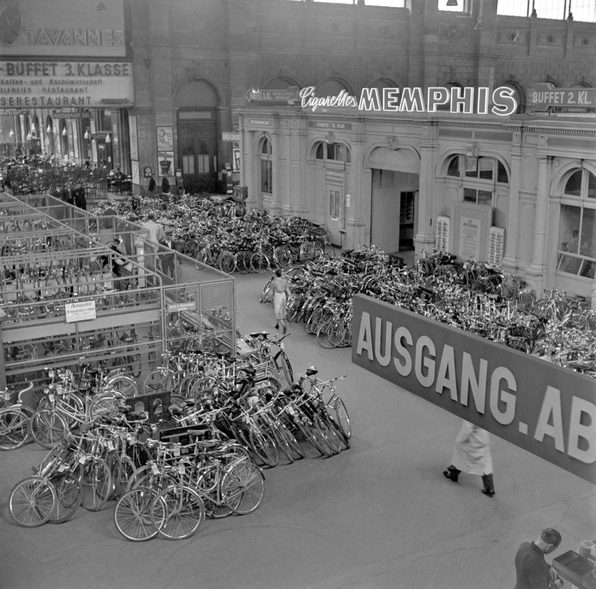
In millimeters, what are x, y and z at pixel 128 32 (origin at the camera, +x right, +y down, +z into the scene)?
(-8440, -13068, 38188)

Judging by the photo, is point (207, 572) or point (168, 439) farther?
point (168, 439)

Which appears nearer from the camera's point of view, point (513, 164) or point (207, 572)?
point (207, 572)

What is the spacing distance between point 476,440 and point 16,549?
537cm

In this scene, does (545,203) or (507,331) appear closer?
(507,331)

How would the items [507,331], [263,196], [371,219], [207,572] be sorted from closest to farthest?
[207,572]
[507,331]
[371,219]
[263,196]

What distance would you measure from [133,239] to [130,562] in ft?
43.2

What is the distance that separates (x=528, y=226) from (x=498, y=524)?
34.8ft

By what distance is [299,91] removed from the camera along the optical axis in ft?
101

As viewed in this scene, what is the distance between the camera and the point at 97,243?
15531 mm

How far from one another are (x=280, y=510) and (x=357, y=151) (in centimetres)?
1628

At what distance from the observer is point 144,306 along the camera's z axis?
41.6 ft

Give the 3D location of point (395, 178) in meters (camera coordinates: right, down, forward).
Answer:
(3.12, -3.71, 24.52)

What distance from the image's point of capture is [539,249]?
57.3ft

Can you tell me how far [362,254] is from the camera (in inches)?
785

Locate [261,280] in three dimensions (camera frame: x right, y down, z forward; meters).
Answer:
(-1.03, -0.41, 21.84)

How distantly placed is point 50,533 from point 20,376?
422 centimetres

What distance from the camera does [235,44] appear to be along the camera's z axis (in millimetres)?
40750

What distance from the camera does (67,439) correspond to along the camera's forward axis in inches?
366

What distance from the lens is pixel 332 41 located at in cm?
4359

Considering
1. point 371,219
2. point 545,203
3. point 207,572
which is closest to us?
point 207,572

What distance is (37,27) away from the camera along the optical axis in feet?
118

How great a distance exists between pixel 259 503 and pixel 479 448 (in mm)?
2723
